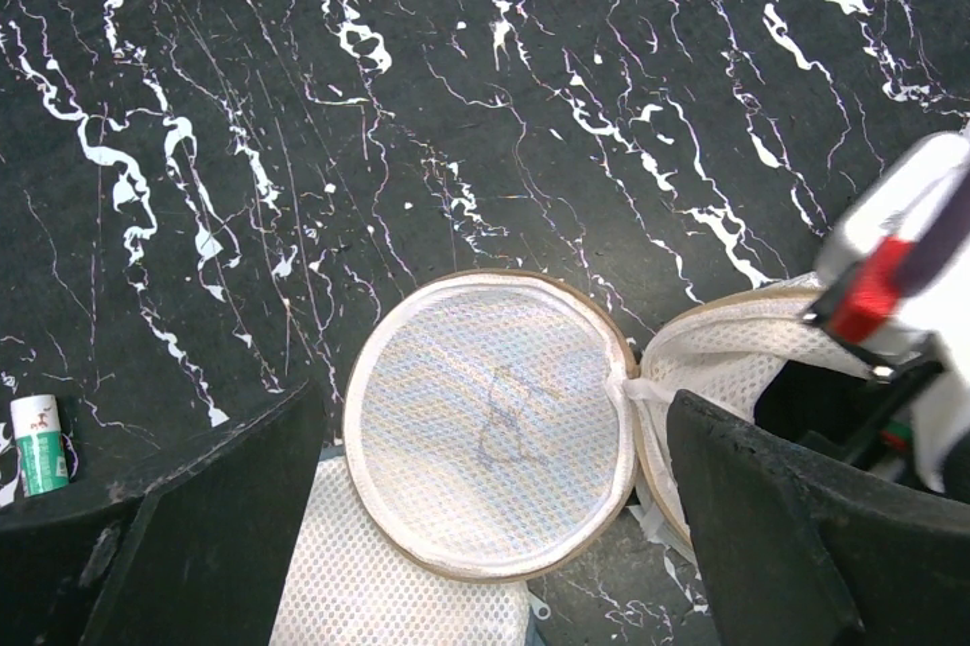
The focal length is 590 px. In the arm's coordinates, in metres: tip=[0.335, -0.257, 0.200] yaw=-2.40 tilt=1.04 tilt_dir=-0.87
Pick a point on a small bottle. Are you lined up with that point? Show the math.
Small bottle: at (41, 444)
Where the gripper would land if lowered vertically: (480, 414)
Error right in the picture ≈ -0.236 m
Error up in the picture ≈ -0.017 m
Picture right, in the arm's axes = (cos(yaw), sin(yaw)) = (cos(-2.40), sin(-2.40)) = (-0.737, -0.675)
Picture up, in the arm's axes = (-sin(yaw), cos(yaw)) = (0.675, -0.737)
Move = error right × picture right + error up × picture up = -0.236 × (-0.737, -0.675) + (-0.017) × (0.675, -0.737) = (0.162, 0.172) m
Goal = tip + move = (0.335, -0.257) + (0.162, 0.172) = (0.497, -0.085) m
Length of the move = √(0.162² + 0.172²) = 0.236 m
Lined up (within 0.02 m)? 0.236 ≥ 0.02, so no
